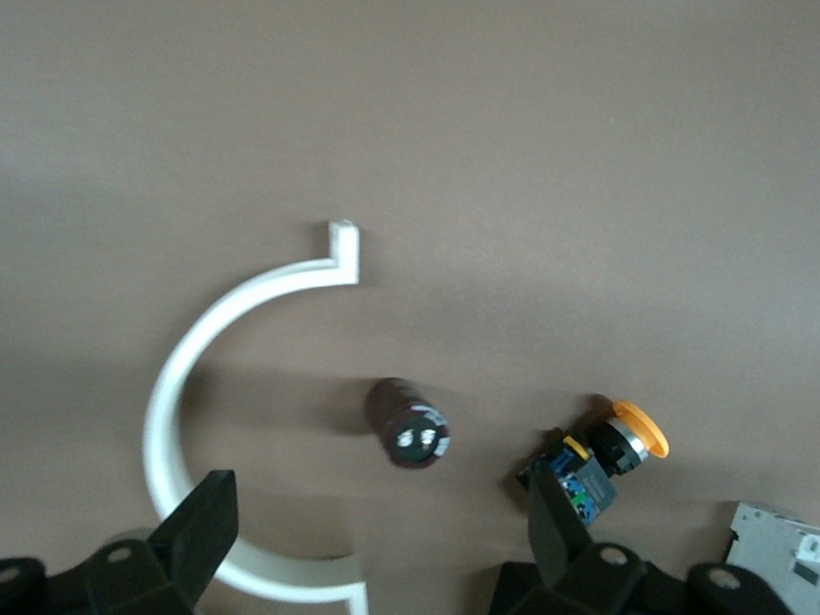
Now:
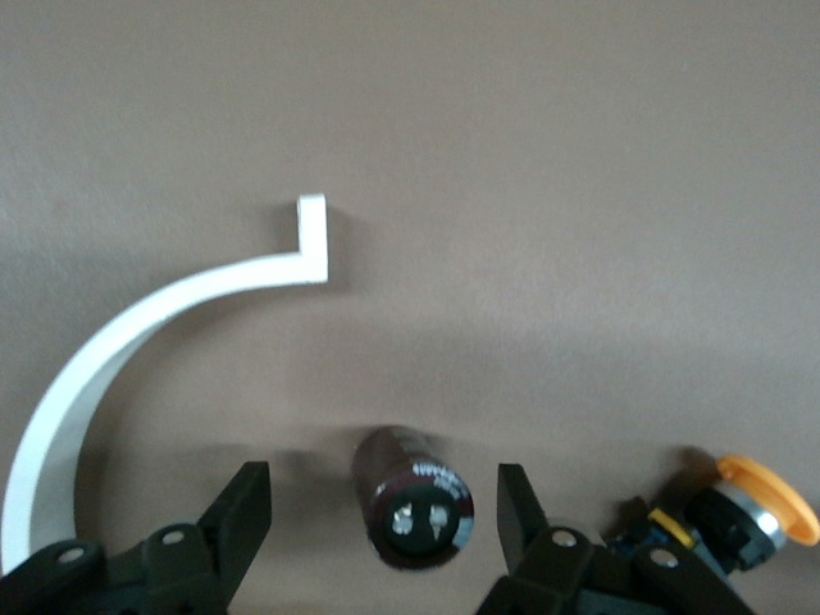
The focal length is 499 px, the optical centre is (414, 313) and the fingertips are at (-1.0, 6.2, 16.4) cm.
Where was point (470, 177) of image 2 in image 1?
[453, 204]
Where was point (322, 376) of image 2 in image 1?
[345, 344]
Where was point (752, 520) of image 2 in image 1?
[628, 443]
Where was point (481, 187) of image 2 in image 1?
[460, 211]
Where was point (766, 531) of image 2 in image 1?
[636, 449]
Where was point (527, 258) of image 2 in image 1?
[489, 262]
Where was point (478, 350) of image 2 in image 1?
[453, 326]
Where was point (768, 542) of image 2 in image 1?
[635, 456]
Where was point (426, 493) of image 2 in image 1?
[420, 422]
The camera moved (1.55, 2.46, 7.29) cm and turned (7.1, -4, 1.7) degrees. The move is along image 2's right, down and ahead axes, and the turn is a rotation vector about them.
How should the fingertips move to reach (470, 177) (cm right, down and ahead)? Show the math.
Match in image 1: (453, 204)
Lens distortion: small
Corrected for the turn = (453, 204) rotated by (-7.1, 4, -1.7) degrees = (485, 265)
Shift in y = 265 − 177 = 88 px
Pixels from centre = 265 − 313 = -48 px
Depth = (focal length × move down − pixels from centre × move ahead) ÷ shift = (499 × 2.46 − (-48) × 7.29) ÷ 88 = (1227.54 − (-349.92)) ÷ 88 = 1577.46 ÷ 88 = 17.9 cm
Right of the camera = (x − centre x) × depth ÷ focal length = (470 − 414) × 17.9 ÷ 499 = 2.0 cm
Down from the camera = (y − centre y) × depth ÷ focal length = (177 − 313) × 17.9 ÷ 499 = -4.9 cm
Offset = (right, down, depth) − fingertips = (2.0, -4.9, 17.9) − (-1.0, 6.2, 16.4) = (3.0, -11.1, 1.5) cm
Between the fingers? no
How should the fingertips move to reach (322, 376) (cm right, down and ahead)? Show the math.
Match in image 1: (345, 344)
Lens distortion: small
Corrected for the turn = (345, 344) rotated by (-7.1, 4, -1.7) degrees = (381, 408)
Shift in x = 381 − 322 = 59 px
Pixels from centre = 381 − 414 = -33 px
Depth = (focal length × move right − pixels from centre × move ahead) ÷ shift = (499 × 1.55 − (-33) × 7.29) ÷ 59 = (773.45 − (-240.57)) ÷ 59 = 1014.02 ÷ 59 = 17.2 cm
Right of the camera = (x − centre x) × depth ÷ focal length = (322 − 414) × 17.2 ÷ 499 = -3.2 cm
Down from the camera = (y − centre y) × depth ÷ focal length = (376 − 313) × 17.2 ÷ 499 = 2.2 cm
Offset = (right, down, depth) − fingertips = (-3.2, 2.2, 17.2) − (-1.0, 6.2, 16.4) = (-2.2, -4.0, 0.8) cm
Between the fingers? no
